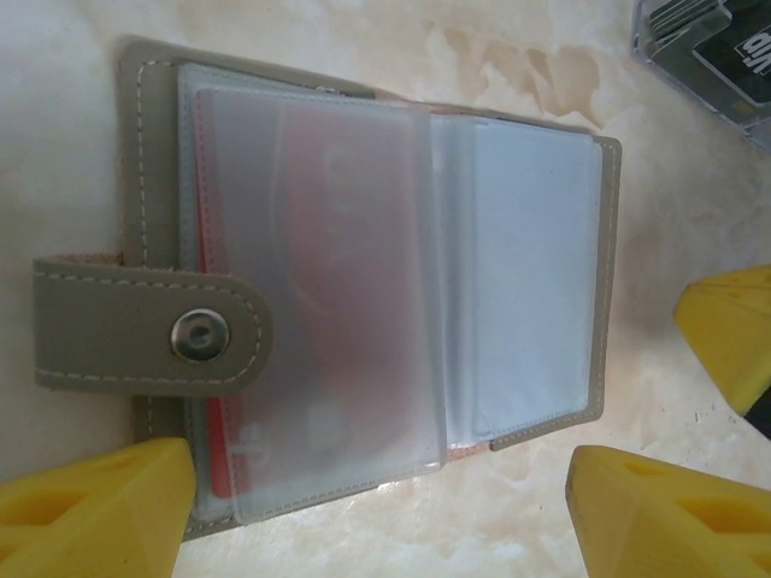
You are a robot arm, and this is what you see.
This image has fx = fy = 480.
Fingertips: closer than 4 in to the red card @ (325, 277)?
yes

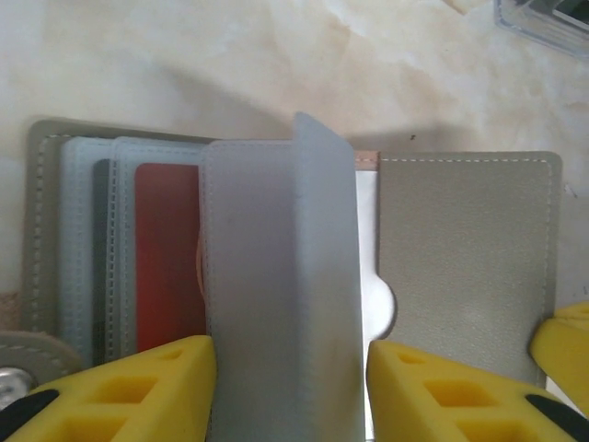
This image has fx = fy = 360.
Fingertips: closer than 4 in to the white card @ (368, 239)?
yes

